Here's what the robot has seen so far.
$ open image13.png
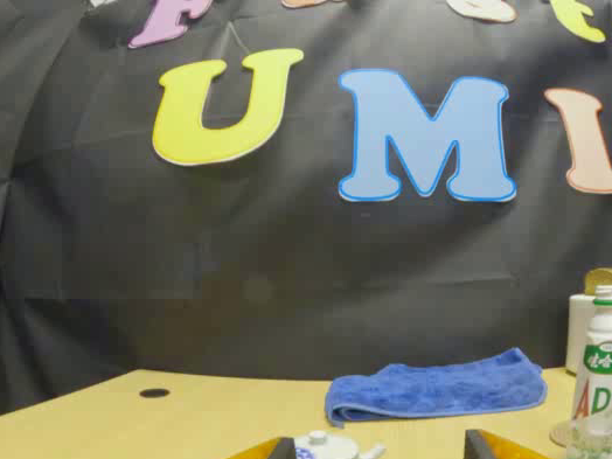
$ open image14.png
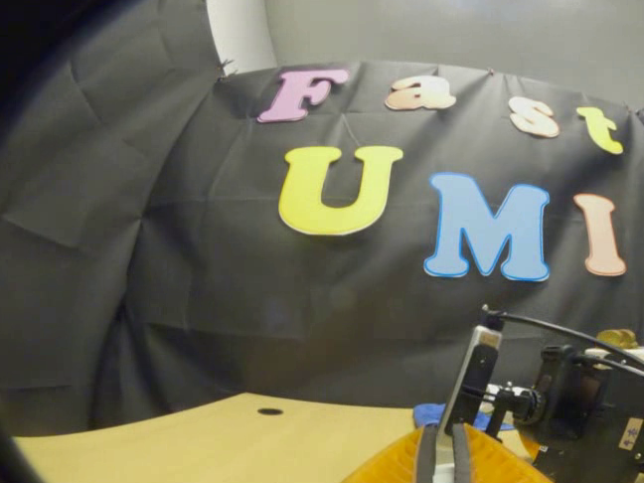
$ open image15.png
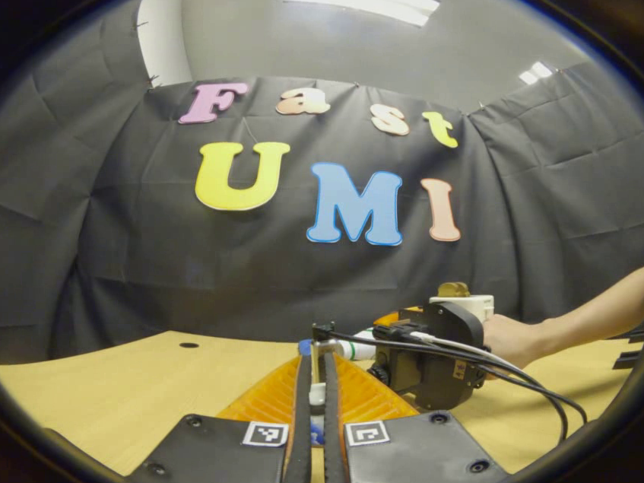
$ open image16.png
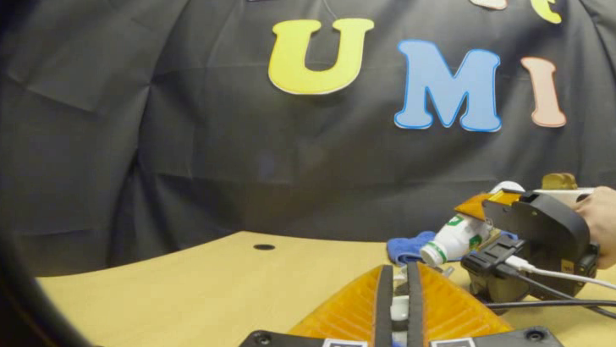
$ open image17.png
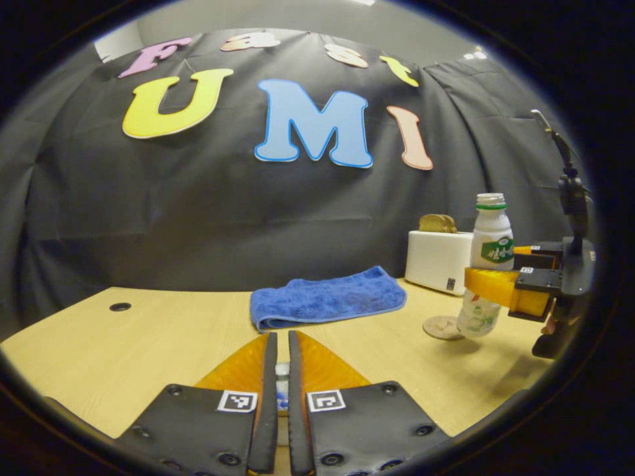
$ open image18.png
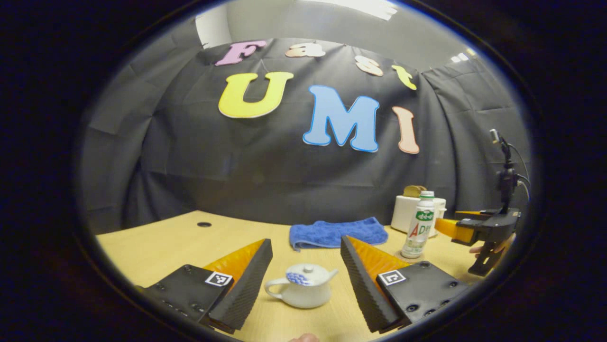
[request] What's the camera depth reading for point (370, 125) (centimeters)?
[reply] 62.9 cm
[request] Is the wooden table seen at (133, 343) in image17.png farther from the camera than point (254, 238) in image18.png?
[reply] Nope
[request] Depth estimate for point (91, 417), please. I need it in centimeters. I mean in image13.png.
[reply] 43.0 cm
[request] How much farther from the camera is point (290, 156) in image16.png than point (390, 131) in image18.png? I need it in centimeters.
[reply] 16.4 cm
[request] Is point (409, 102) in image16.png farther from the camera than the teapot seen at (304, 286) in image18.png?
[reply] Yep
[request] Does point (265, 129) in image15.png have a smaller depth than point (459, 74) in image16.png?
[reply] Nope
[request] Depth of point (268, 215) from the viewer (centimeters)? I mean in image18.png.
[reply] 58.7 cm
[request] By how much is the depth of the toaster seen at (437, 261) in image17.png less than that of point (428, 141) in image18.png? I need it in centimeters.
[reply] 18.0 cm
